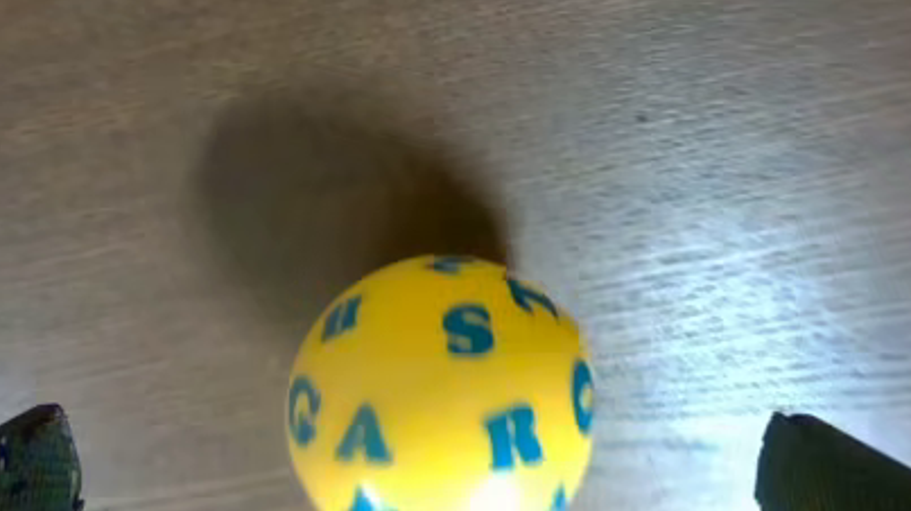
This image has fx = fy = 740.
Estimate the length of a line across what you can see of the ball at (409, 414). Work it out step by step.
True span ~ 6.0 cm
Endpoints: (288, 414), (591, 414)
Span in pixels = 591 - 288 = 303 px
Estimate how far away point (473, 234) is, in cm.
18.3
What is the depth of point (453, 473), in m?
0.130
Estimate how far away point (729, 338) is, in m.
0.199
